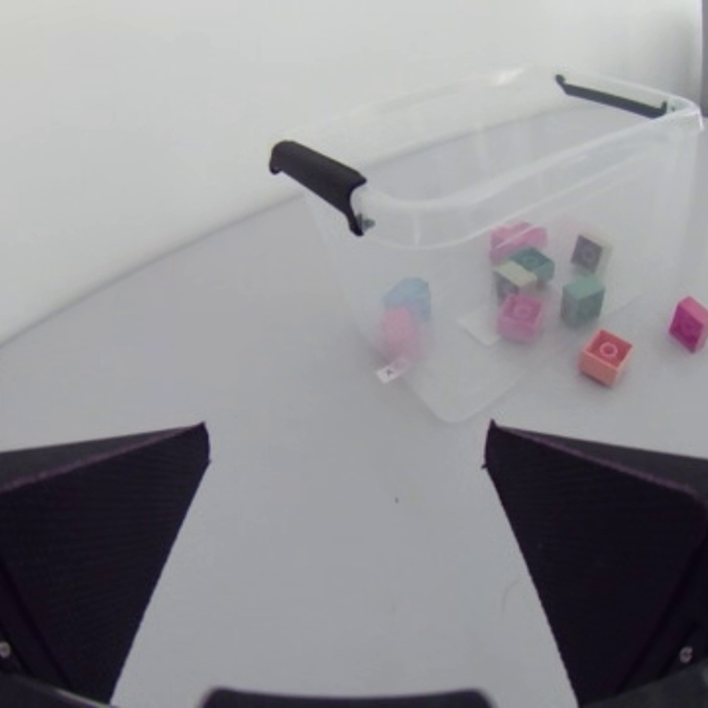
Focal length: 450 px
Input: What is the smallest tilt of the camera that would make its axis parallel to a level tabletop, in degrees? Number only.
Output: 44
